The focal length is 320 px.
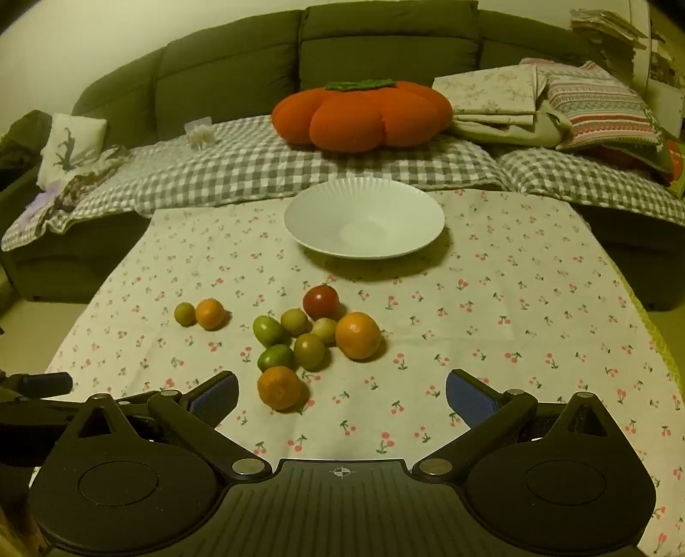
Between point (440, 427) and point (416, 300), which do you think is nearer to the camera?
point (440, 427)

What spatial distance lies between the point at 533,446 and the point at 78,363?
47.7 cm

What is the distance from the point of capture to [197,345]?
327mm

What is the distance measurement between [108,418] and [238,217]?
0.508 meters

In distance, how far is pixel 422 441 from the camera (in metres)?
0.231

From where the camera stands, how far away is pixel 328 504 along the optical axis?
0.047 meters

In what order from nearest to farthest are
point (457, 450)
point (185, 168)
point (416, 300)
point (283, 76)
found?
point (457, 450) → point (416, 300) → point (185, 168) → point (283, 76)

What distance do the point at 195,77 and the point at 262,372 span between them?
1.153m

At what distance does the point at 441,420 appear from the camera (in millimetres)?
242

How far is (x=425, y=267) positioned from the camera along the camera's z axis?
38.5 centimetres

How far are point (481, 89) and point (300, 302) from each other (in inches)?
27.29

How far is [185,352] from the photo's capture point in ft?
1.049

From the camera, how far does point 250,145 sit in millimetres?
606

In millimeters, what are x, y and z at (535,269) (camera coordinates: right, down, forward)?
(251, -35, 364)

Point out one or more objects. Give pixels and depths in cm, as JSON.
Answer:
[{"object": "grey checked blanket", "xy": [266, 167], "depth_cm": 54.8}, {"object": "green fruit", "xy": [185, 314], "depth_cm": 34.4}, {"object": "orange pumpkin cushion", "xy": [362, 116], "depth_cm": 47.9}, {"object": "cloth-covered table", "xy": [535, 309], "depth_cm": 31.6}, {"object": "red tomato", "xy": [321, 301], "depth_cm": 32.1}, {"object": "white ribbed plate", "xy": [364, 202], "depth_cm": 48.0}]

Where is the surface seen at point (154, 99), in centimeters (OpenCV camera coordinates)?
(-74.7, -77.6, 92.0)

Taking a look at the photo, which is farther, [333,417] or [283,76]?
[283,76]

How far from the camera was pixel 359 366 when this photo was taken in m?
0.291
